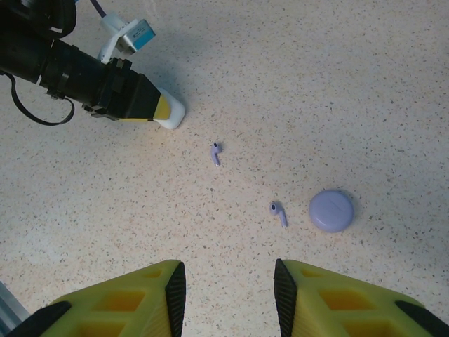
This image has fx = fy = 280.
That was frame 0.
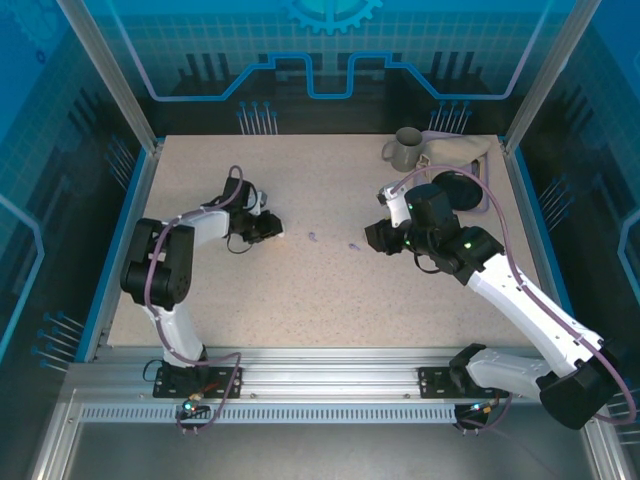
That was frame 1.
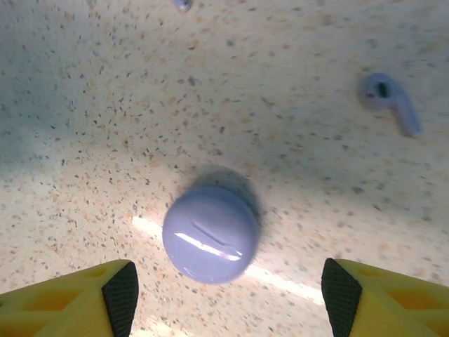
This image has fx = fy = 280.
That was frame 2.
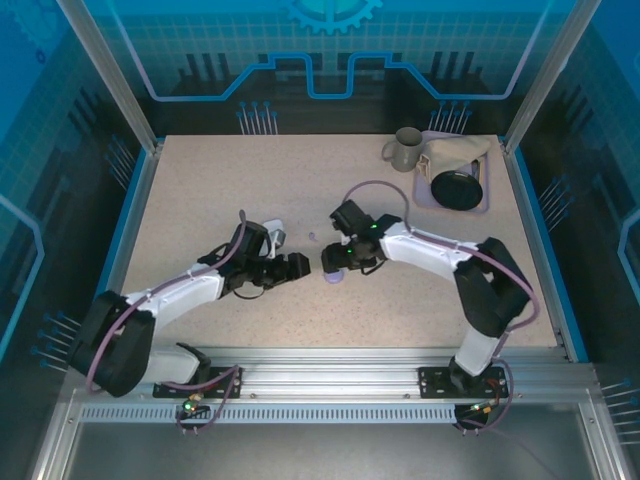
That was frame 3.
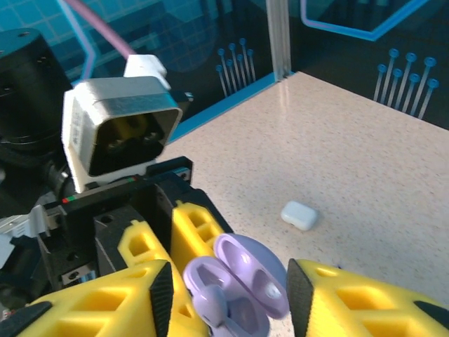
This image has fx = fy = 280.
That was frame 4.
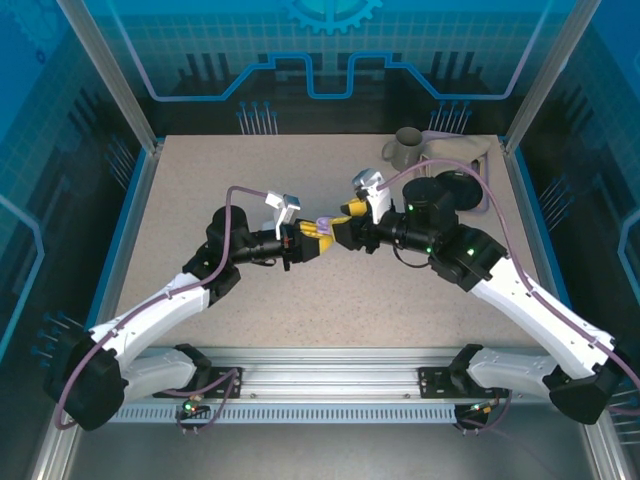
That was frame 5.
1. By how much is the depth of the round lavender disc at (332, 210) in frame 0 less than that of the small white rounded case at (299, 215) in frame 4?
16.7 centimetres.
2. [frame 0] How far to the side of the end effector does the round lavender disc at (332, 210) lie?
Right by 11.7 centimetres.
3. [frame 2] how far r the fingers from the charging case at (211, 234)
3.7 centimetres.
